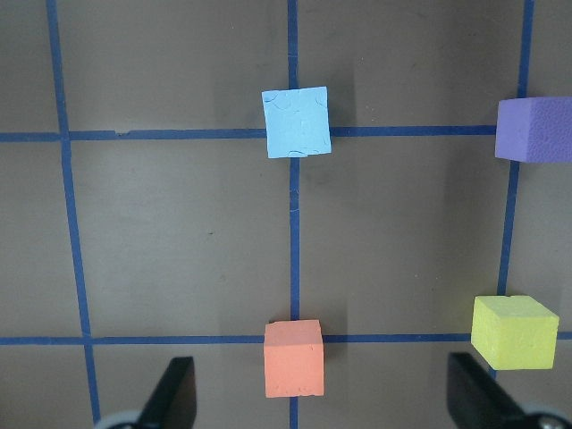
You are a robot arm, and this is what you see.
Find the depth of the surface at <285, 413>. Answer in centimetres.
Answer:
About 51.1 centimetres.
Estimate the distance from the camera to the surface at <167, 108>. Answer in centimetres.
Answer:
About 43.6 centimetres.
Range to the surface at <374, 101>? Answer in centimetres.
Answer:
About 43.4 centimetres.
What's the distance from my viewpoint to the surface at <260, 310>? Answer in centimetres.
Answer:
About 48.3 centimetres.
Give the depth of the surface at <176, 303> relative to the camera. Answer in centimetres.
Answer:
About 48.1 centimetres.
